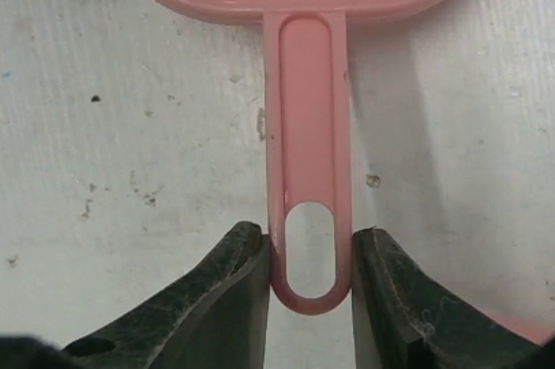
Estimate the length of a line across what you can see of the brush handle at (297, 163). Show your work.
Physical span ≈ 2.1 cm
Edges: (268, 164), (350, 162)
Span in the image = √((350 - 268)² + (164 - 162)²) = 82 px
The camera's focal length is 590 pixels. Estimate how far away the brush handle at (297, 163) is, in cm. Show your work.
Distance from the camera = focal length × physical span / span in the image = 590 × 2.1 / 82 = 15.1 cm
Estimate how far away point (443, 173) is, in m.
0.203
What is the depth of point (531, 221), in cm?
19.8
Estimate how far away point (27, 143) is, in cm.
23.9
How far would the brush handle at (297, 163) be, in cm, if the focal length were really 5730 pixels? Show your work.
Distance from the camera = focal length × physical span / span in the image = 5730 × 2.1 / 82 = 146.7 cm
